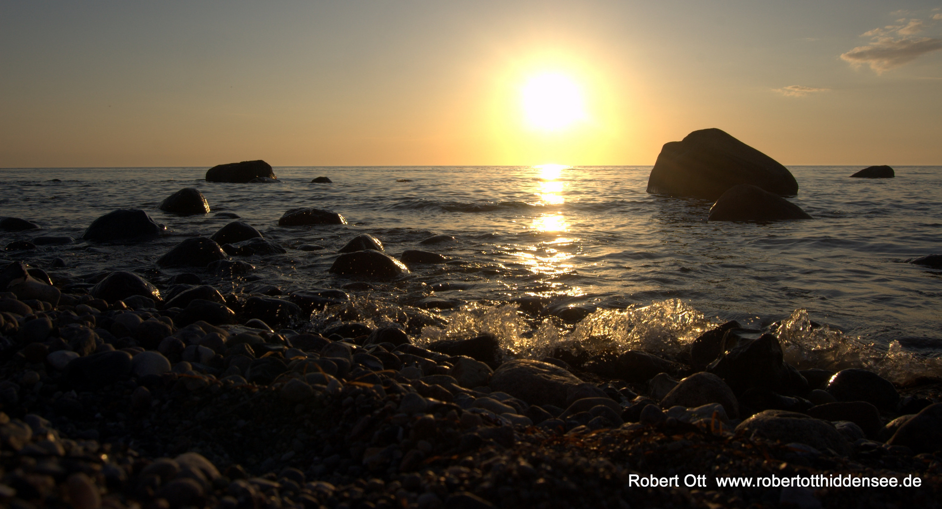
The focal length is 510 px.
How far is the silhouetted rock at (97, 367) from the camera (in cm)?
220.5
